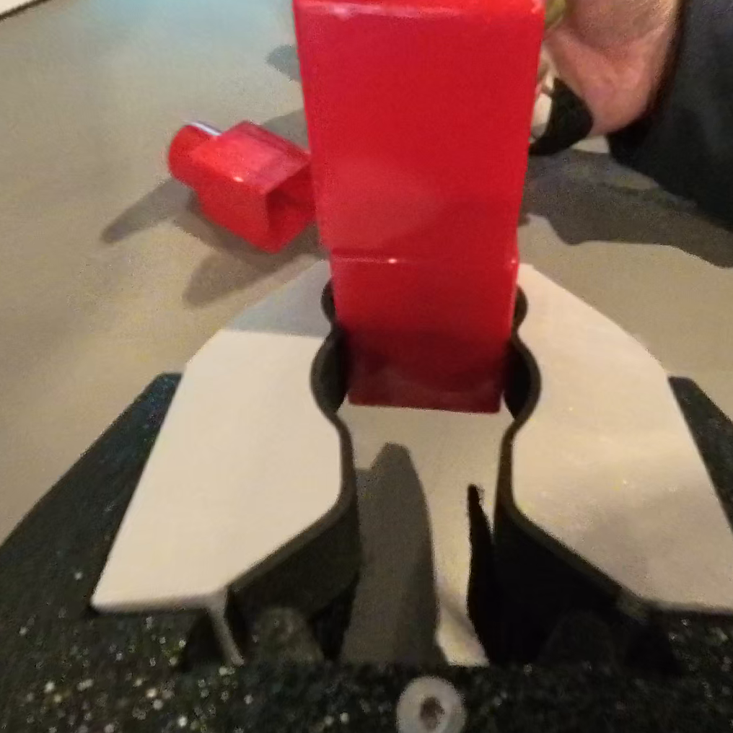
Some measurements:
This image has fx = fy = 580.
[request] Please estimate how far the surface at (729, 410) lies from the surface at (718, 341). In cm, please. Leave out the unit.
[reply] 3.2
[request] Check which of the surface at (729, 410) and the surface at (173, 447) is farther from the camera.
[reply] surface at (729, 410)
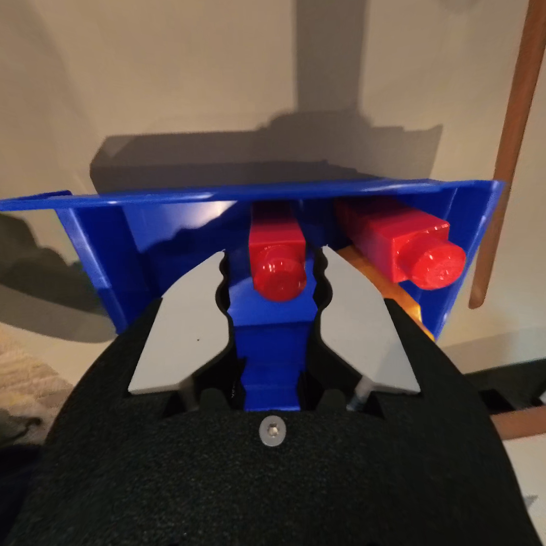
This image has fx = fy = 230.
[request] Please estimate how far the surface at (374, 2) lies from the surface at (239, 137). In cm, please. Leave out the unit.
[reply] 13.0
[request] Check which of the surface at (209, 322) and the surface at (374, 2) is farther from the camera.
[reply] surface at (374, 2)
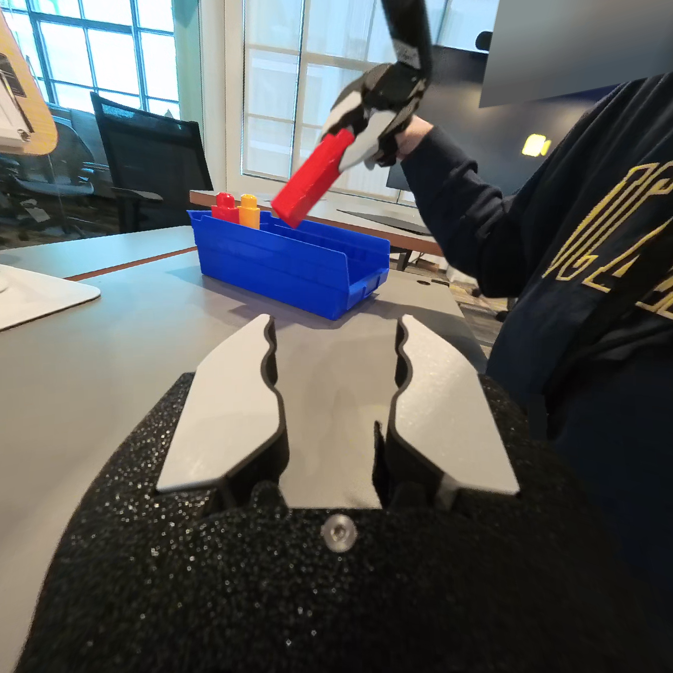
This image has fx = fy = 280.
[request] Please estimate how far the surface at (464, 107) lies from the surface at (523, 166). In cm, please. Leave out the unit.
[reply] 66.8
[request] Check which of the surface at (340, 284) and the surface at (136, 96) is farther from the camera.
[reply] surface at (136, 96)
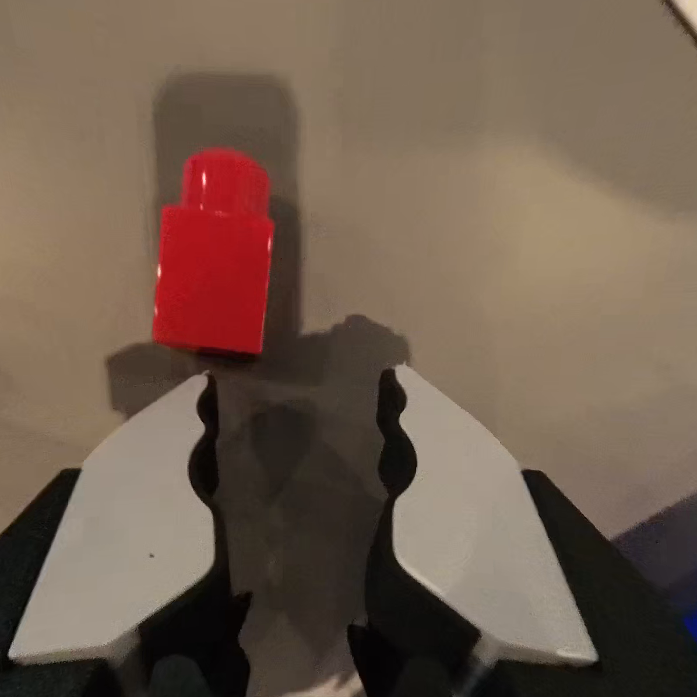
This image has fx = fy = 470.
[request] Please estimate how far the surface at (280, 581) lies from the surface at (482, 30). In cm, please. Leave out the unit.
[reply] 20.8
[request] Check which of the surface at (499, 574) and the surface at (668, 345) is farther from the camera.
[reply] surface at (668, 345)
